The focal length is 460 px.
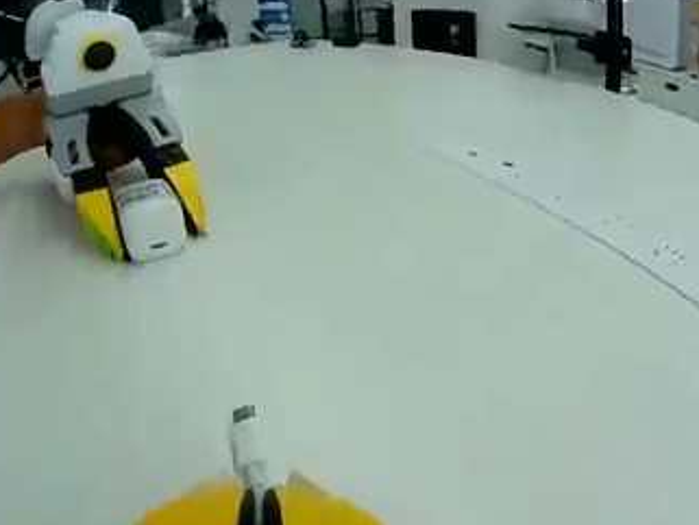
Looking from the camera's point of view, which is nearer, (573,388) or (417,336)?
(573,388)

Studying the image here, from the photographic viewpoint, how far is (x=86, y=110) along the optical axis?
256 millimetres

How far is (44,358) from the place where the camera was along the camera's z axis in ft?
0.59

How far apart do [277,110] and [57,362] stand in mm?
483

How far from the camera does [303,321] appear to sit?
21.0 cm

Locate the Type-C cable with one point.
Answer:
[247,449]

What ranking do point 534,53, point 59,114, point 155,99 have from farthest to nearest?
point 534,53
point 155,99
point 59,114

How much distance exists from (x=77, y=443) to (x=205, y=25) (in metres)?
6.74

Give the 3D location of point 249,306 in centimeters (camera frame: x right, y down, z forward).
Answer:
(-4.8, 2.1, 21.9)

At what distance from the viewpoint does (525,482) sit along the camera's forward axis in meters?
0.14

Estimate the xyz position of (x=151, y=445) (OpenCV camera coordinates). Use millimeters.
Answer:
(-69, 67, 146)

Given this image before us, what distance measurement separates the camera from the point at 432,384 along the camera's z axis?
0.18 meters

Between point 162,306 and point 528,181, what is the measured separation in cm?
29.4

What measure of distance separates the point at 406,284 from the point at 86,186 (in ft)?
0.65

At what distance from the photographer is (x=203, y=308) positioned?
218 millimetres

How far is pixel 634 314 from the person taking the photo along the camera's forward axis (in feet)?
0.69

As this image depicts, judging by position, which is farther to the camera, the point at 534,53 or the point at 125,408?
the point at 534,53

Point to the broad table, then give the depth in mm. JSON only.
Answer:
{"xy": [469, 340], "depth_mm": 198}

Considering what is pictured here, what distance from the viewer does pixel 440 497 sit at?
133 millimetres
